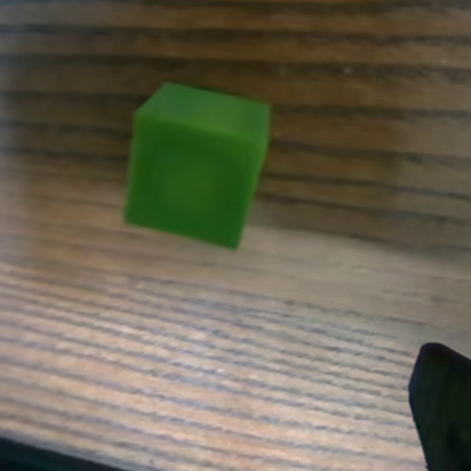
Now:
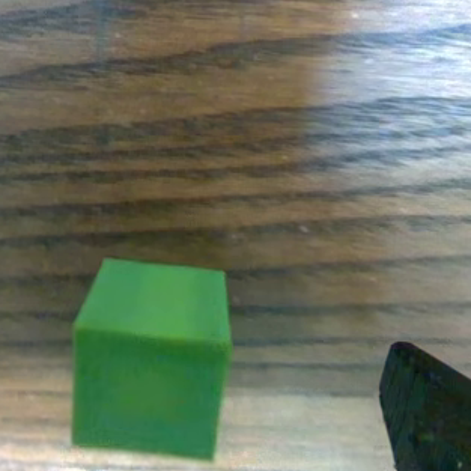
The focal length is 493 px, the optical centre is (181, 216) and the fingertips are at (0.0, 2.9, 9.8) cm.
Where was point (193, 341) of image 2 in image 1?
[233, 136]
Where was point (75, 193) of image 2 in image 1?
[147, 16]
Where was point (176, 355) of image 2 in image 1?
[217, 150]
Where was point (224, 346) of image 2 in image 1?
[261, 145]
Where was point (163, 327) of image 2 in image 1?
[210, 125]
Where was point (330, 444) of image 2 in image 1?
[342, 282]
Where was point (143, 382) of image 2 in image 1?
[188, 171]
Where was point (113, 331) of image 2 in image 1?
[168, 121]
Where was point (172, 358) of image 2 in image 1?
[213, 152]
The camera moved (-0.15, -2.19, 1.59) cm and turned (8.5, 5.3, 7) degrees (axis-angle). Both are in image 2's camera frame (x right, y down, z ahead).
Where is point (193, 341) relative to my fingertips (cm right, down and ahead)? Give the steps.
In image 1: (233, 136)
Lens distortion: small
Corrected for the turn = (233, 136) rotated by (-8.5, -5.3, -7) degrees = (181, 207)
Parallax in y = 207 − 341 = -134 px
Pixels from centre = 207 − 216 = -9 px
Depth = (focal length × move down − pixels from centre × move ahead) / parallax = (493 × (-2.19) − (-9) × 1.59) / (-134) = (-1079.67 − (-14.31)) / (-134) = -1065.36 / (-134) = 8.0 cm
Right of the camera = (x − centre x) × depth / focal length = (193 − 181) × 8.0 / 493 = 0.2 cm
Down from the camera = (y − centre y) × depth / focal length = (341 − 216) × 8.0 / 493 = 2.0 cm
Offset = (right, down, depth) − fingertips = (0.2, 2.0, 8.0) − (0.0, 2.9, 9.8) = (0.2, -0.9, -1.8) cm
Between the fingers? maybe
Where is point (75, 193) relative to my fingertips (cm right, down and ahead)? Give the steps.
In image 1: (147, 16)
Lens distortion: small
Corrected for the turn = (147, 16) rotated by (-8.5, -5.3, -7) degrees = (84, 103)
Parallax in y = 103 − 193 = -90 px
Pixels from centre = 103 − 216 = -113 px
Depth = (focal length × move down − pixels from centre × move ahead) / parallax = (493 × (-2.19) − (-113) × 1.59) / (-90) = (-1079.67 − (-179.67)) / (-90) = -900 / (-90) = 10.0 cm
Right of the camera = (x − centre x) × depth / focal length = (75 − 181) × 10.0 / 493 = -2.2 cm
Down from the camera = (y − centre y) × depth / focal length = (193 − 216) × 10.0 / 493 = -0.5 cm
Offset = (right, down, depth) − fingertips = (-2.2, -0.5, 10.0) − (0.0, 2.9, 9.8) = (-2.2, -3.4, 0.2) cm
Between the fingers? no
